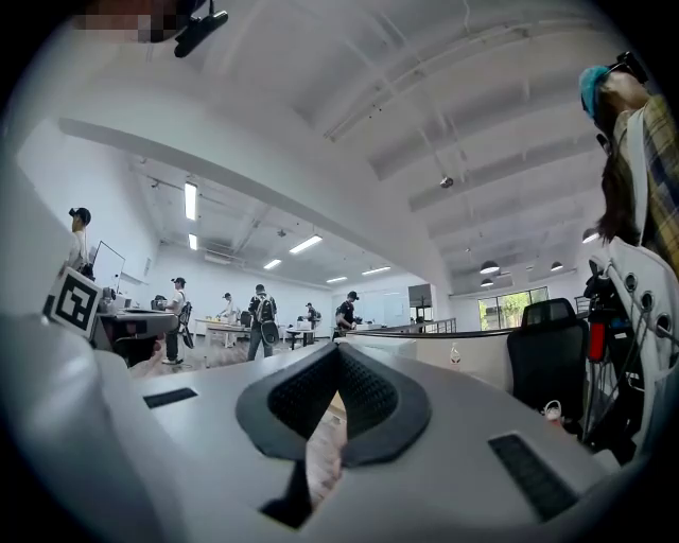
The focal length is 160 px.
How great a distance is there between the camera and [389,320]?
5402mm

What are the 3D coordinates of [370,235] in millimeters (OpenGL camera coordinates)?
(401, 423, -2118)

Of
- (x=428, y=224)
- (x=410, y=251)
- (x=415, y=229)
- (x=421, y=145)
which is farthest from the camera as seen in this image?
(x=428, y=224)

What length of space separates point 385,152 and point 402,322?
501.8 cm

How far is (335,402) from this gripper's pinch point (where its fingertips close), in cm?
74.5

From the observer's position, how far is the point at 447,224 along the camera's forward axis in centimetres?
409.4

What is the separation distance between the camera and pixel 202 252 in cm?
480.5

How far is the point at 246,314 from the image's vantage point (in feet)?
16.92

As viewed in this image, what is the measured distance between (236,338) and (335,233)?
5327 millimetres

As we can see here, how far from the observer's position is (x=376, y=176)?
101.90 inches

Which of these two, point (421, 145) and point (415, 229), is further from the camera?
point (415, 229)

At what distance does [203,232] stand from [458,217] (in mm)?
7641

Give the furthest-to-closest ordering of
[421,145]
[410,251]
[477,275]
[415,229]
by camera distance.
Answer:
1. [477,275]
2. [415,229]
3. [410,251]
4. [421,145]

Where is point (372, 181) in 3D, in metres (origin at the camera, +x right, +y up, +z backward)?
(0.530, 1.426, -2.461)

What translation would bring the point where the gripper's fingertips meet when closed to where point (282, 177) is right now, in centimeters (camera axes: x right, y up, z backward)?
(-52.1, 86.4, -118.5)

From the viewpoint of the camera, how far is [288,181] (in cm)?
132.6

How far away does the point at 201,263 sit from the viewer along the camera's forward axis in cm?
475.4

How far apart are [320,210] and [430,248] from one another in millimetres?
3941

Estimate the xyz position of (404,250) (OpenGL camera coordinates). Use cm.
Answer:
(119.6, 30.9, -288.1)

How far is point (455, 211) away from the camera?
11.555ft

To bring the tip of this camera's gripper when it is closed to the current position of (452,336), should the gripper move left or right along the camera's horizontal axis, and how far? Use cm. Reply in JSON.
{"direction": "right", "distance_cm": 76.8}

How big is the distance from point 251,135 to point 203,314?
237.21 inches

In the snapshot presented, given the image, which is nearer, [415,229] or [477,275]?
[415,229]

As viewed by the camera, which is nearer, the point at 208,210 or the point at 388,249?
the point at 388,249

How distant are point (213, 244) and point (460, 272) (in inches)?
364.00

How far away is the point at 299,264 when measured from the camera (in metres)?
6.28

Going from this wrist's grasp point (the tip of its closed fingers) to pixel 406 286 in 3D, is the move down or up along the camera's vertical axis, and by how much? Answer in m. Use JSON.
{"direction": "down", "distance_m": 0.644}
